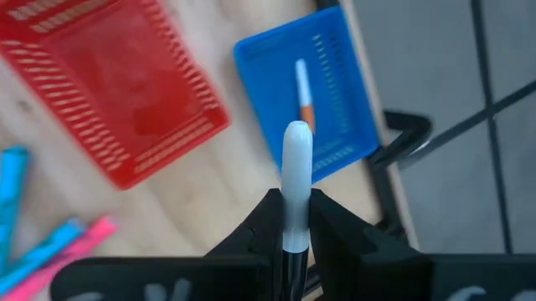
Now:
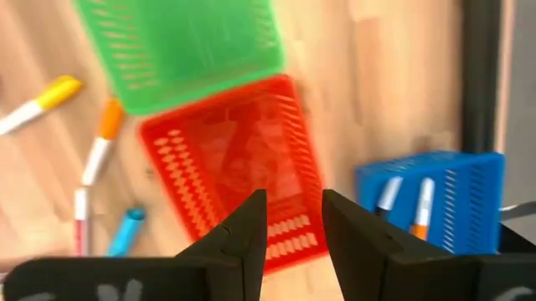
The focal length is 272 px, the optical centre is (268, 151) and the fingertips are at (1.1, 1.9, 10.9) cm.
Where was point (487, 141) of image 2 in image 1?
[334, 3]
